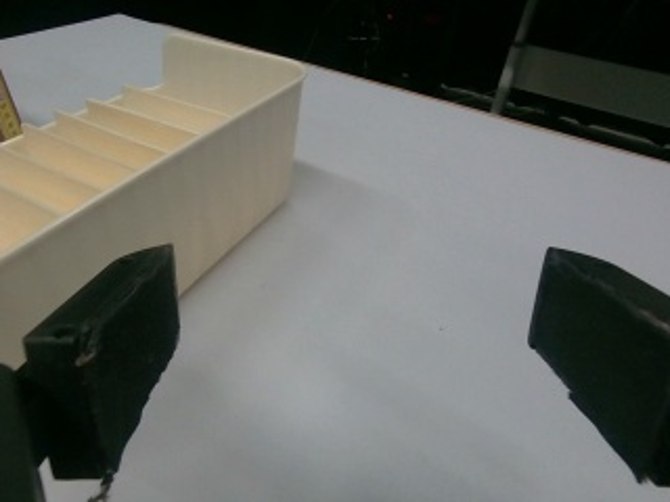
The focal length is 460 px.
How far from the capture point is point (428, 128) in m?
0.441

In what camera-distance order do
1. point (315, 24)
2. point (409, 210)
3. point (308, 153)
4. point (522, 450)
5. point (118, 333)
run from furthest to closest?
1. point (315, 24)
2. point (308, 153)
3. point (409, 210)
4. point (522, 450)
5. point (118, 333)

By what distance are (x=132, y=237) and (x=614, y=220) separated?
1.087ft

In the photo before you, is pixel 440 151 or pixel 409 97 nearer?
pixel 440 151

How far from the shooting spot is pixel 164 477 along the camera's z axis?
0.175m

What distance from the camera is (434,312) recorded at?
0.258 meters

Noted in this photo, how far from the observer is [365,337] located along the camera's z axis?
240 millimetres

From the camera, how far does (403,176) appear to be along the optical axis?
0.368 metres

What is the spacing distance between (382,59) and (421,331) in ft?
6.261

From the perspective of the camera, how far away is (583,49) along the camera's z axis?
172.8cm

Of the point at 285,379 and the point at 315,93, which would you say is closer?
the point at 285,379

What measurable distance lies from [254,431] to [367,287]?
0.107 m

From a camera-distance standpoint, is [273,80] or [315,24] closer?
[273,80]

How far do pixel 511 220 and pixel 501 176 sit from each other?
0.206 ft

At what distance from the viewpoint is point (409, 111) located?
46.9 centimetres

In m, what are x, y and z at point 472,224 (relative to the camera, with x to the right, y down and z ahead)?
(0.096, -0.018, 0.326)

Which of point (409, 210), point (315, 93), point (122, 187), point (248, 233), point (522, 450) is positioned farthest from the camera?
point (315, 93)

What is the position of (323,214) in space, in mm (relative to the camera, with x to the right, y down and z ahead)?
(-8, -26, 319)

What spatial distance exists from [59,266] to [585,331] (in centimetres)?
15.6

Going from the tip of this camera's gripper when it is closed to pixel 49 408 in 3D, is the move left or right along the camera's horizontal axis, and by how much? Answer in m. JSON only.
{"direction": "left", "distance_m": 0.043}

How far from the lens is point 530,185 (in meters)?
0.375

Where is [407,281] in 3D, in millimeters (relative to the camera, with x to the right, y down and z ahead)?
(43, 18, 275)

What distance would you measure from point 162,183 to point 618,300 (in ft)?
0.532

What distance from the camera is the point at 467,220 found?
32.9cm

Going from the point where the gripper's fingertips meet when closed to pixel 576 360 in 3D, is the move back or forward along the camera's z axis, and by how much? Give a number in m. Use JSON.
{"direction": "back", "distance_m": 0.030}

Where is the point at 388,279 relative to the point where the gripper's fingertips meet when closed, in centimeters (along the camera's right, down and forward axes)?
(2.9, 1.0, 16.2)

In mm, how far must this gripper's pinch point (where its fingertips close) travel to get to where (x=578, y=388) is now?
54
